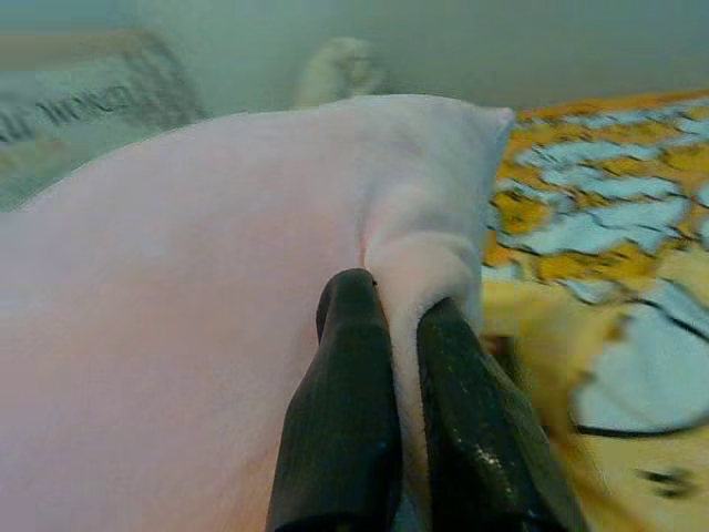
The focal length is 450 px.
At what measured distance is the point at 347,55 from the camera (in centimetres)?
113.5

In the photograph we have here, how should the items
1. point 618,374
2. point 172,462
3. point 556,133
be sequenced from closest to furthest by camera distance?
point 172,462 < point 618,374 < point 556,133

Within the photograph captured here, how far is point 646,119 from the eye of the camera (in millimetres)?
938

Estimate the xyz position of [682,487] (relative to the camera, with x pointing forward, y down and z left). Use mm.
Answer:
(240, 119, -173)

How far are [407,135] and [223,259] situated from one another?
0.09m

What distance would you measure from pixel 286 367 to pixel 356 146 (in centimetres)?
9.2

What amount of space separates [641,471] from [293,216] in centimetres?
24.9

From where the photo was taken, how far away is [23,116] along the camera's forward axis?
0.98m

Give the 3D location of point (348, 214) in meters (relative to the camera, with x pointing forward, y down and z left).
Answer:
(0.131, -0.014, 0.002)

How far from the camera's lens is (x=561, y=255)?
539mm

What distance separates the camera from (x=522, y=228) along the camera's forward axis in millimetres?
620

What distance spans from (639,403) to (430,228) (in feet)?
0.79

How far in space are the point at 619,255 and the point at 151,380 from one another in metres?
0.55

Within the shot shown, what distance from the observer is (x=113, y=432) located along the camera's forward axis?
8.9 centimetres

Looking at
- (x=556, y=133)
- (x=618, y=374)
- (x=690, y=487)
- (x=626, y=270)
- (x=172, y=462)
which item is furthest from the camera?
(x=556, y=133)

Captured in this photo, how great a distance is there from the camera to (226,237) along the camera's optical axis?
5.15 inches

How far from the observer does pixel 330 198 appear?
0.14m

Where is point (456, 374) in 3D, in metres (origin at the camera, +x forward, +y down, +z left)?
(0.062, 0.015, -0.014)

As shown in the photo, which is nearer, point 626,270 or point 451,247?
point 451,247

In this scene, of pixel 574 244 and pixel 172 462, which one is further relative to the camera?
pixel 574 244

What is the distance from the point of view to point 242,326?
4.21 inches

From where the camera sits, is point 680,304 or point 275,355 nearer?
point 275,355

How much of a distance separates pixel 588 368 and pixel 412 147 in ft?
0.76
